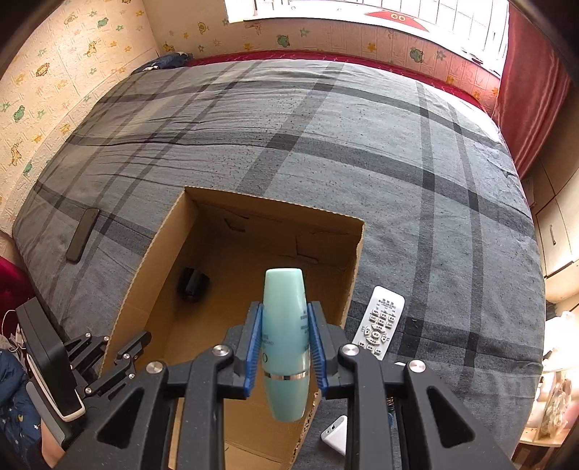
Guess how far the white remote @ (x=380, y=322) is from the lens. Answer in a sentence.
The white remote @ (x=380, y=322) sits about 24.9 cm away.
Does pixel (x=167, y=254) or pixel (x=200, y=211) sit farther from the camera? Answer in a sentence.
Pixel (x=200, y=211) is more distant.
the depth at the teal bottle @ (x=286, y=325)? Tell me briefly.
Maybe 10.4 cm.
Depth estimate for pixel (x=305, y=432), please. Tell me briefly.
Somewhere near 12.8 cm.
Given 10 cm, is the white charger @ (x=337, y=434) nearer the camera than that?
no
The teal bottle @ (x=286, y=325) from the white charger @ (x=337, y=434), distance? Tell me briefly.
Straight line: 20.7 cm.
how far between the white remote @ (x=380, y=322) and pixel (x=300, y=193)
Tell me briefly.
Around 23.4 cm.
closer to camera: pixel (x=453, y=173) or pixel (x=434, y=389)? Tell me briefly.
Should be pixel (x=434, y=389).
